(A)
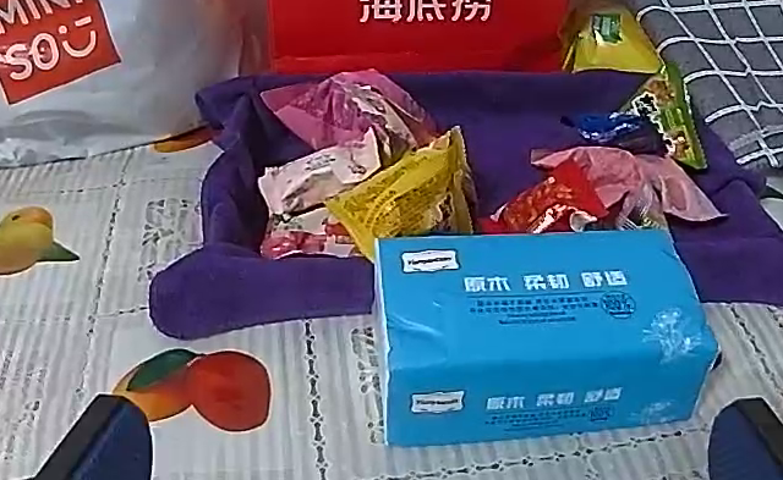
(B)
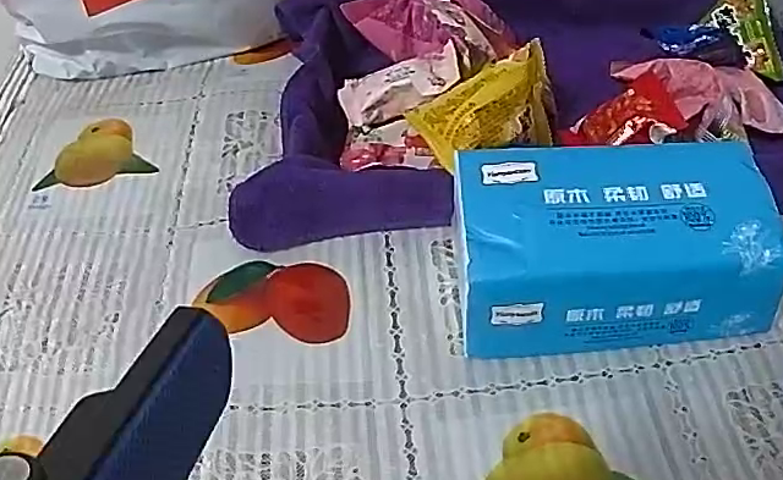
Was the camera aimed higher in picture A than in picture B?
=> yes
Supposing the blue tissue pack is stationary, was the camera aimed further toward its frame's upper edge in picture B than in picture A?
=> no
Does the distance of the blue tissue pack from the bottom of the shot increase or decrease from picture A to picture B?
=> increase
